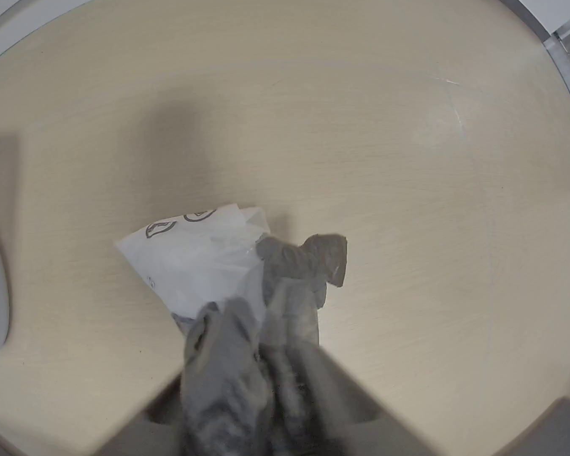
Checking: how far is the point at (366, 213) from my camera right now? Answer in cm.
20.3 cm.

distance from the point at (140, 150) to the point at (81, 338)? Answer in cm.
19.6 cm.

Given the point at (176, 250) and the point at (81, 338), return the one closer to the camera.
The point at (176, 250).

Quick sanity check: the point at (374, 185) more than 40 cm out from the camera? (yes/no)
No.

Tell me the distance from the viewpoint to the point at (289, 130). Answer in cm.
19.8 cm.

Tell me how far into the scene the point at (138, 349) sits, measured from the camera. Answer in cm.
15.4 cm.

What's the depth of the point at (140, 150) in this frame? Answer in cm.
17.2 cm.

